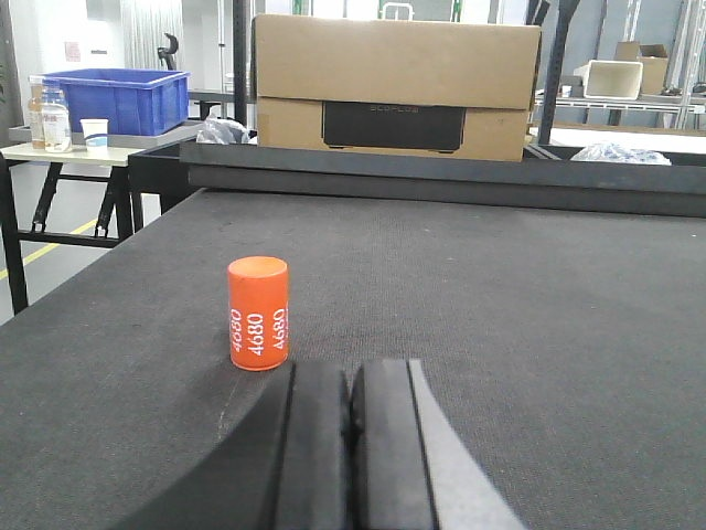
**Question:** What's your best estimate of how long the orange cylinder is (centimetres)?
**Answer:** 8.7cm

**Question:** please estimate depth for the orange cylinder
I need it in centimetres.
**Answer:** 40.4cm

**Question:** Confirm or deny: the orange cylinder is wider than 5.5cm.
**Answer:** No

